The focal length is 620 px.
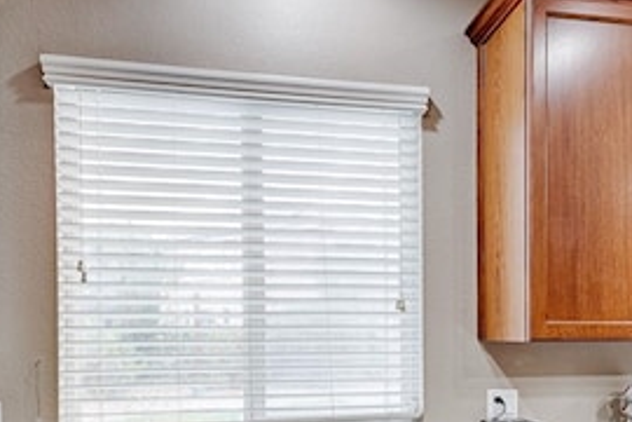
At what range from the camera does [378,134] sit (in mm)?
2030

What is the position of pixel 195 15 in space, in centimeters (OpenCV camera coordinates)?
(-36, -56, 202)

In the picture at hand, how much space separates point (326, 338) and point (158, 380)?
0.52 m

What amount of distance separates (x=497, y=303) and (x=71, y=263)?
126 cm

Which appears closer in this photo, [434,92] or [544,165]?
[544,165]

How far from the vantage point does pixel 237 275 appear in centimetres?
188

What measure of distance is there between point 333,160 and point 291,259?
0.33 meters

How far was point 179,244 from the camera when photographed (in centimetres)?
186

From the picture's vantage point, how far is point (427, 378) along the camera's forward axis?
194cm

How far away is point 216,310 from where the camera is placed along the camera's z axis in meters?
1.85

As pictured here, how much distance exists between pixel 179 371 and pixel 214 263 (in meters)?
0.34

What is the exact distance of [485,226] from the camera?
6.51ft

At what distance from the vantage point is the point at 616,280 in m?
1.72

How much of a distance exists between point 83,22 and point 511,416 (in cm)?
178

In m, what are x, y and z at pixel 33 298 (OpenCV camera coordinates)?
(-0.80, 0.26, 1.79)

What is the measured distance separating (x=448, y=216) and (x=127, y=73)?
1.06 m

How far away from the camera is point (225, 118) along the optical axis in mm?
1950

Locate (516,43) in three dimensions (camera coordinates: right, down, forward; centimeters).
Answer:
(57, -46, 187)

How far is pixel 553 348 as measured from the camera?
2.02 m

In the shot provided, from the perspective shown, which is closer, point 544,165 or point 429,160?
point 544,165
